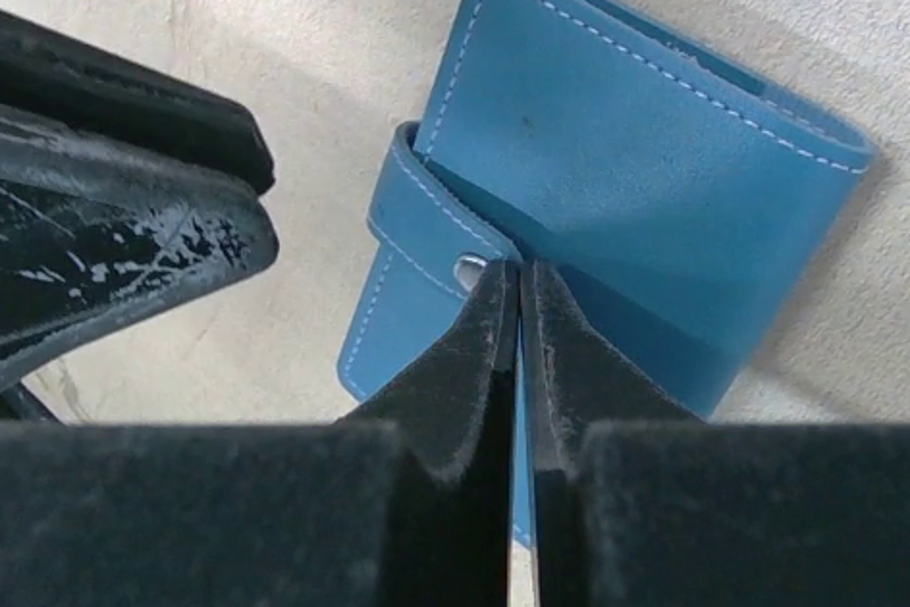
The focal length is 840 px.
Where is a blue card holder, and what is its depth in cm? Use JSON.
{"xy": [612, 157], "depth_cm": 14.1}
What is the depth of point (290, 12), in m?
0.195
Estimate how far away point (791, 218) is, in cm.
13.0
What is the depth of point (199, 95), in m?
0.113
